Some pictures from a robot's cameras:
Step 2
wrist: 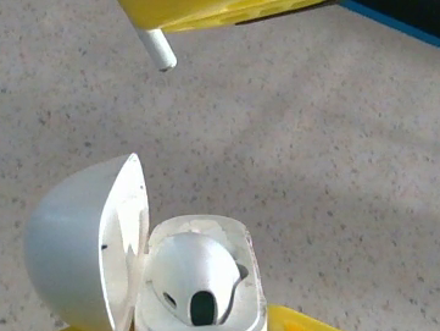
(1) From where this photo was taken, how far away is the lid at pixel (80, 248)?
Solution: 6.2 centimetres
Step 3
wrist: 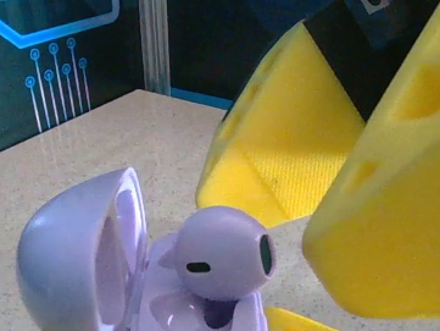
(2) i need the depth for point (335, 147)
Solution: 13.8 centimetres
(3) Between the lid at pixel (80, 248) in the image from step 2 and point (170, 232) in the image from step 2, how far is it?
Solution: 2.8 centimetres
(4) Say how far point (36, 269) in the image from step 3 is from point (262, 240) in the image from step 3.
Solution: 3.4 centimetres
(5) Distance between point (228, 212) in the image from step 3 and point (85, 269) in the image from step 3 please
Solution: 2.3 centimetres
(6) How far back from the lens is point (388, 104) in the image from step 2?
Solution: 39.5 centimetres
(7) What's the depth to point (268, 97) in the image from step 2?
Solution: 35.6 centimetres
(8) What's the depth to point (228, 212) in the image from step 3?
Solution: 7.5 centimetres
